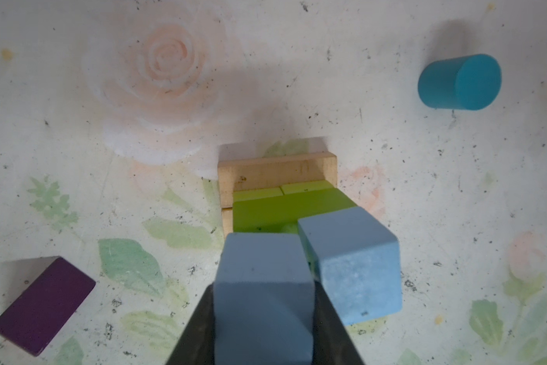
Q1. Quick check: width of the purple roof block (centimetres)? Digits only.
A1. 2.9

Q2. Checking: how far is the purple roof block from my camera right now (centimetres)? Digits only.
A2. 15.4

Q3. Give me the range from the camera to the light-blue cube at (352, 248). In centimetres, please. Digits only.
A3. 9.2

